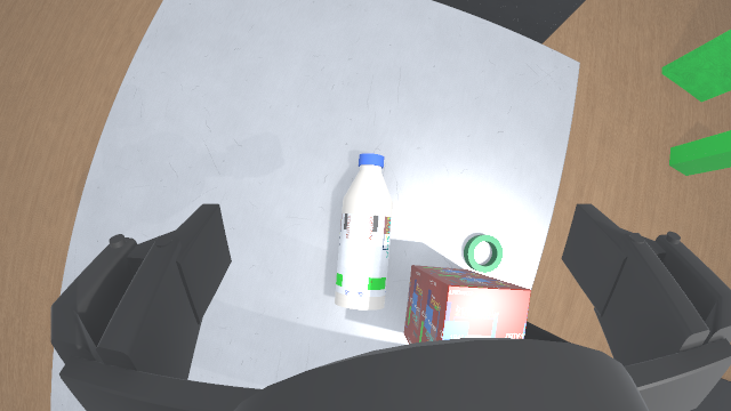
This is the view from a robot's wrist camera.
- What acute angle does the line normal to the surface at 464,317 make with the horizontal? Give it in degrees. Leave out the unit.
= 90
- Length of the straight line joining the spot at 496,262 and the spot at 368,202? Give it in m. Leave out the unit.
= 0.18
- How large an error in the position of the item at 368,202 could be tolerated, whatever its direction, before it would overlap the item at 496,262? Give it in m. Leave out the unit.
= 0.10
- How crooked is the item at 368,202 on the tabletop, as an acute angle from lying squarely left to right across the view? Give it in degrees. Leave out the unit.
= 85
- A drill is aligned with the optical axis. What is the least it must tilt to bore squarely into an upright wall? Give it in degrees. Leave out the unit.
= 86
